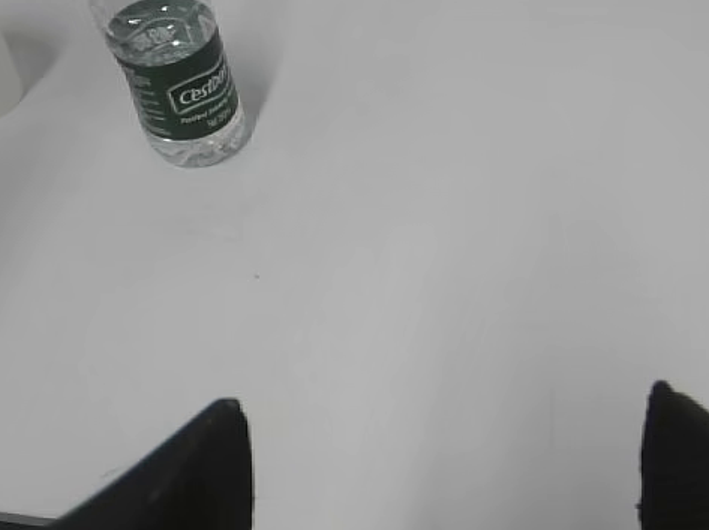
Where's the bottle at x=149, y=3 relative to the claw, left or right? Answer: left
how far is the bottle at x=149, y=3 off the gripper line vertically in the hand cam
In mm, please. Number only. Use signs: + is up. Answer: +51
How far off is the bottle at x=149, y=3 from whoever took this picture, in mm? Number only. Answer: 369
